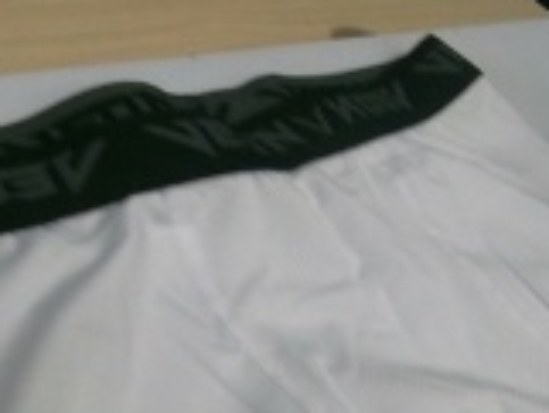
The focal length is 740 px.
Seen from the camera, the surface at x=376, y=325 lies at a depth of 25 cm.
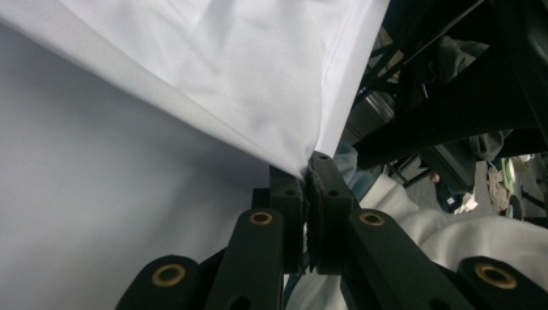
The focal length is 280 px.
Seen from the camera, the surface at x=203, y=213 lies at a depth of 10 cm.
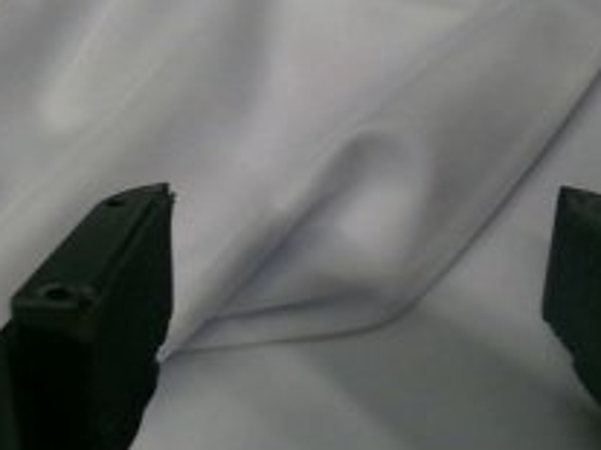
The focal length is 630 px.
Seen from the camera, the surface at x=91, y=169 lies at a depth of 14 cm.
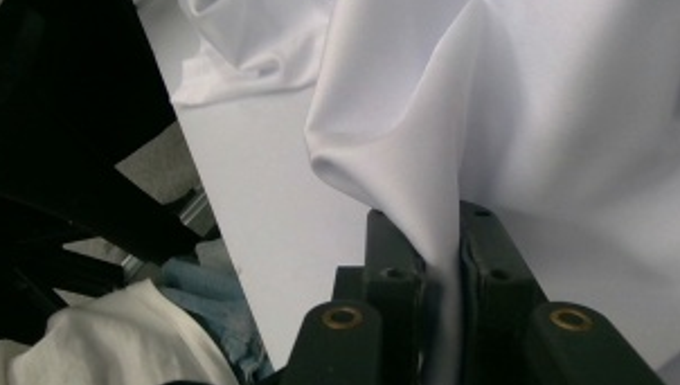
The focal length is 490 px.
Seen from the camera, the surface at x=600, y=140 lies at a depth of 12 cm.
